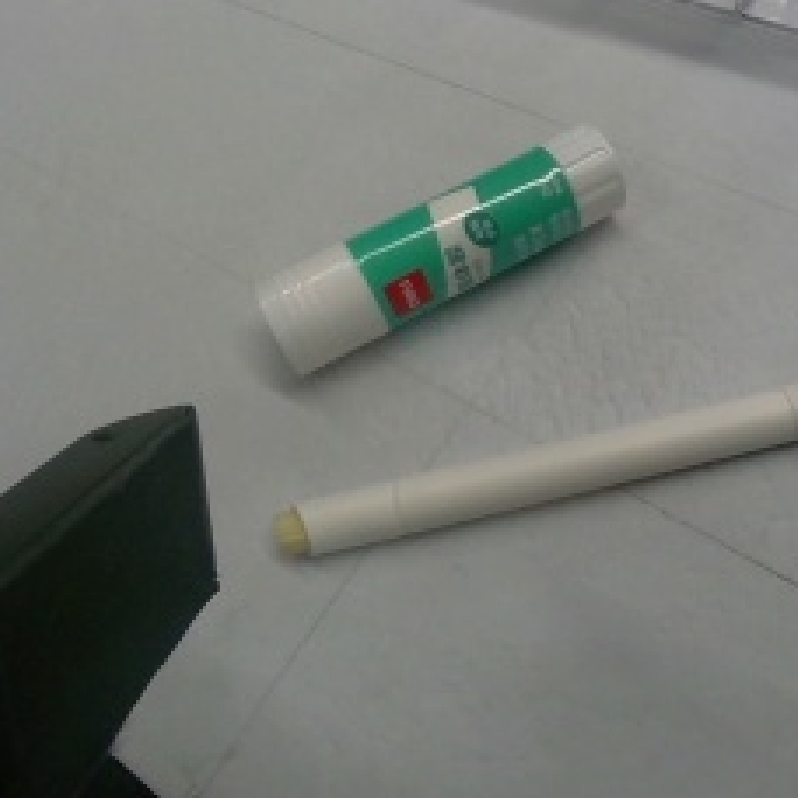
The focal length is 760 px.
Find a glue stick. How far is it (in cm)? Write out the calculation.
Position in the image: (411, 264)
Edge pixels: (273, 334), (617, 162)
Apparent size = sqrt((617 - 273)**2 + (334 - 162)**2) = 385 px
True size ~ 9.7 cm
Depth = focal length * true size / apparent size = 760 * 9.7 / 385 = 19.1 cm
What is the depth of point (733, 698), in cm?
15.6
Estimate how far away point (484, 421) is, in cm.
19.1
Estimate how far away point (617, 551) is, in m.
0.173
